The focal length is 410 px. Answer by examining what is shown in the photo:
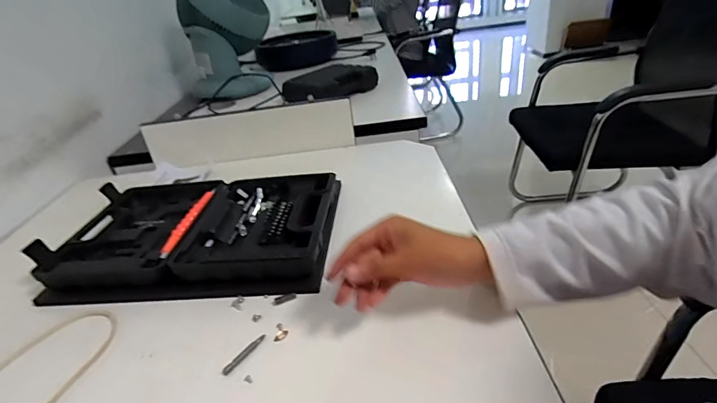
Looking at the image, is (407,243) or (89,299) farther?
(89,299)

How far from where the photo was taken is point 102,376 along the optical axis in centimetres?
36.8

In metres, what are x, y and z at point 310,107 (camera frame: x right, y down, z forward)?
(-0.088, -0.172, 0.741)

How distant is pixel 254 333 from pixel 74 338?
19.0 centimetres

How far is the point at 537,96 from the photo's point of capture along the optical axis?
1.582 m

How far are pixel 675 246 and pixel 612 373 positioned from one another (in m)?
0.805

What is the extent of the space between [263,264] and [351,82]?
2.181 feet

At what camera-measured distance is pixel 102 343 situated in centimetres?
40.1

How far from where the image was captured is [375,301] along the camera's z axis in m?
0.360

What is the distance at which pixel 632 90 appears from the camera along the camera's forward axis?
1105mm

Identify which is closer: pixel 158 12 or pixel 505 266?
pixel 505 266

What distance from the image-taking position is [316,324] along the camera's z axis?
0.389 m

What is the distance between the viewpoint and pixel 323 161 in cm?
77.0

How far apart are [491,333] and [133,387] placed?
317mm

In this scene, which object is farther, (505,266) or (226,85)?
(226,85)

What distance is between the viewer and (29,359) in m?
0.387

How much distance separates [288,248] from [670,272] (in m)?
0.357

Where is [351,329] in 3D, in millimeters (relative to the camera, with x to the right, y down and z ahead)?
(-6, 118, 375)

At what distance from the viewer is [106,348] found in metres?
0.394

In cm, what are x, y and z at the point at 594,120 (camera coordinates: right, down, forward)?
(66.1, -22.7, 115.3)

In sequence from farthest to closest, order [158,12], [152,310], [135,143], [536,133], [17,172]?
[158,12] > [536,133] > [135,143] > [17,172] > [152,310]

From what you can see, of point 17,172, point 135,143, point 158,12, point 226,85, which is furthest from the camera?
point 158,12

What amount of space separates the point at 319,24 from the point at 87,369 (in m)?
1.560
